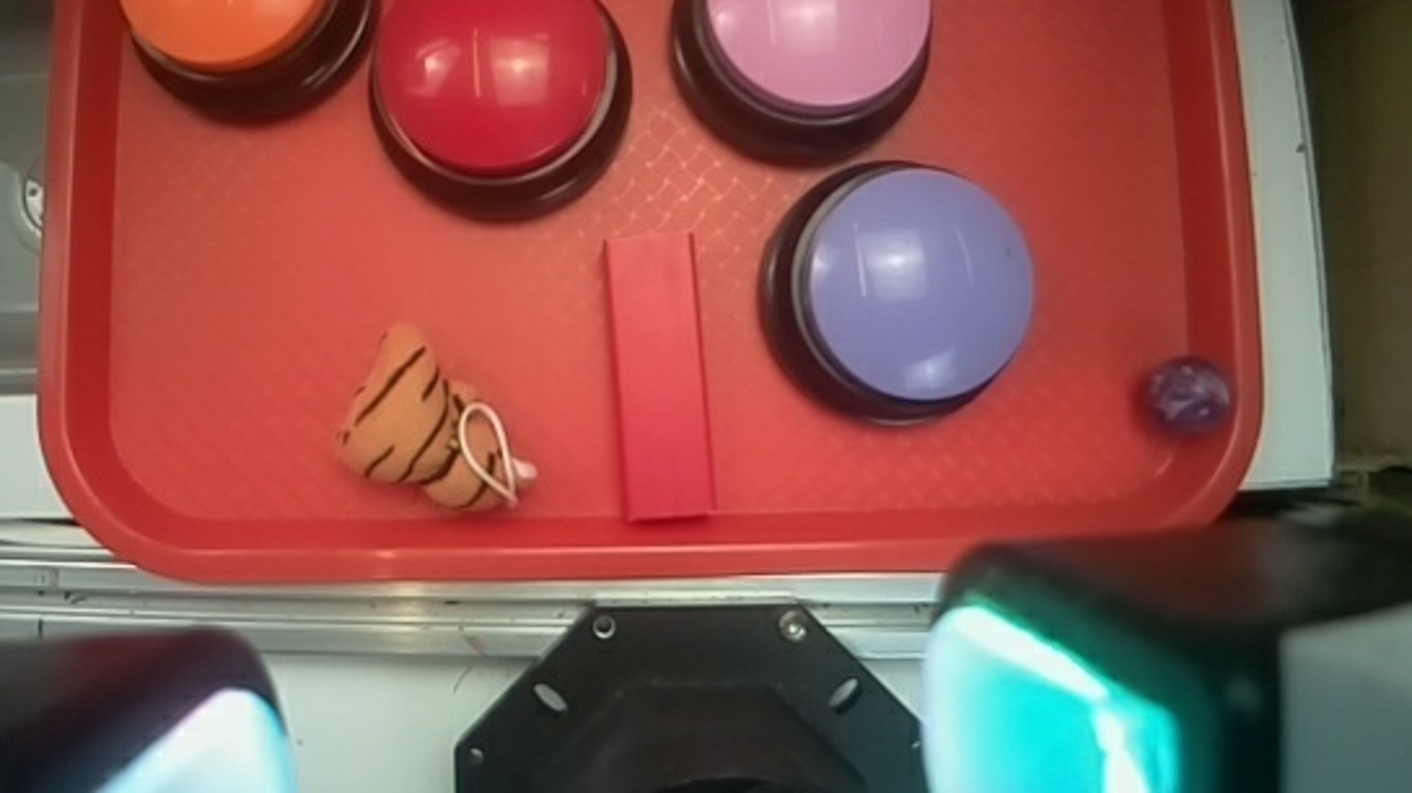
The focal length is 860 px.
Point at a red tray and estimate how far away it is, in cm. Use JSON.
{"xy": [231, 265], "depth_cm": 29.5}
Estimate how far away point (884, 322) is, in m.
0.263
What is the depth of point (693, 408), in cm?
28.1
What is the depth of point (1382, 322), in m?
0.291
